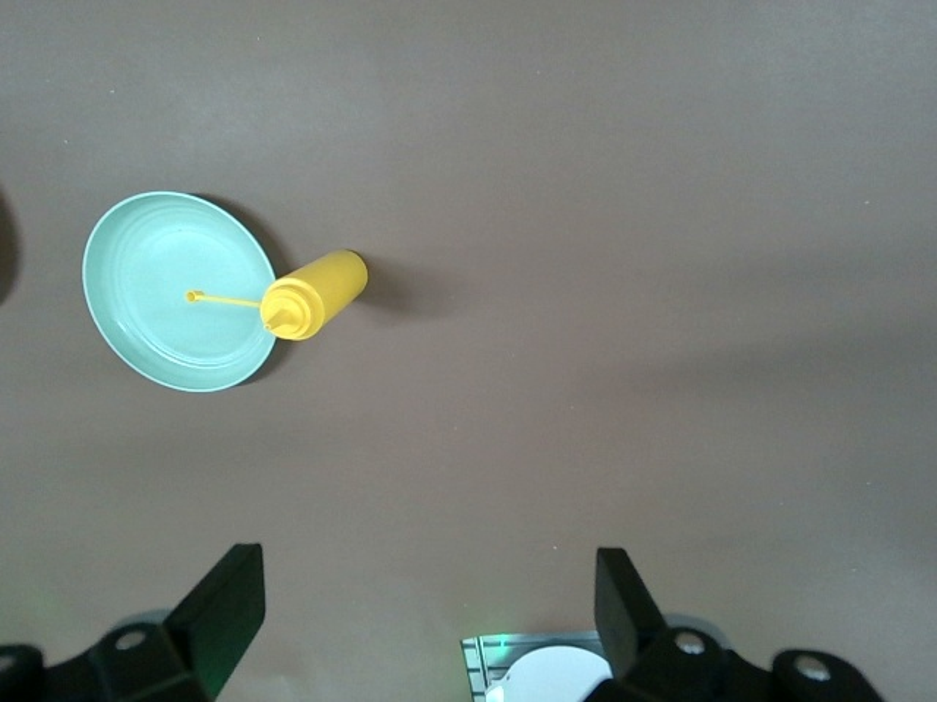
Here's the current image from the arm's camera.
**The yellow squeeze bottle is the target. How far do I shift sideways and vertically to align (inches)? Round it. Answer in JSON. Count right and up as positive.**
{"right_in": -4, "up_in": 3}

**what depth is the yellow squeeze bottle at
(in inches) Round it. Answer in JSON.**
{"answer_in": 16}

